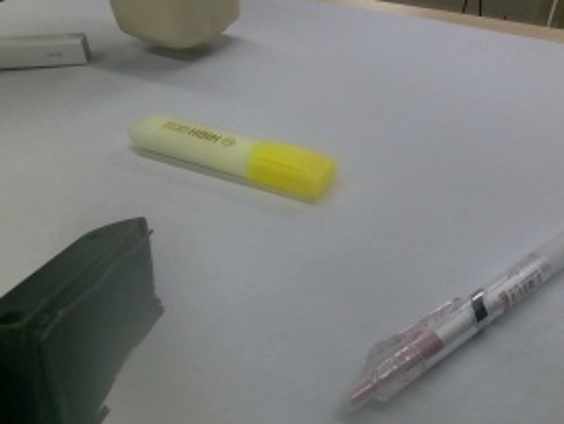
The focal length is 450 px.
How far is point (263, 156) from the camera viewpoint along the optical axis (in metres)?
0.227

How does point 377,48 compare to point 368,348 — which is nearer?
point 368,348

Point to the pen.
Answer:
(482, 303)

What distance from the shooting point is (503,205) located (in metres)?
0.207

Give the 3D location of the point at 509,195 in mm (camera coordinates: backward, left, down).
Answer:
(-212, -112, -8)

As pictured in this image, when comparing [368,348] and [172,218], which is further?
[172,218]

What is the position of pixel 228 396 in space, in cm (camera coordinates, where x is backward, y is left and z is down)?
(-14.9, 1.7, 6.0)

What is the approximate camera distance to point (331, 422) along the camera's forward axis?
13.9 centimetres

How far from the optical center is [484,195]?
0.701 ft

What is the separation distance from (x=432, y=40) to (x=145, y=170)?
10.45 inches

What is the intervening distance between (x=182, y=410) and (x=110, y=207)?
11.5cm

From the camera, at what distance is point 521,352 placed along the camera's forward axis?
150 millimetres

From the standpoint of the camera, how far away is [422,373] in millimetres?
146

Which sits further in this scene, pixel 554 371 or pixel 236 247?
pixel 236 247

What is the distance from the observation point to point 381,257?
189 millimetres

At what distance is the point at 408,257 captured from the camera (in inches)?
7.38

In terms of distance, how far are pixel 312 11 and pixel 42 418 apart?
17.52 inches

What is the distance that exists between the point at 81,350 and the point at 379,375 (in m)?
0.105
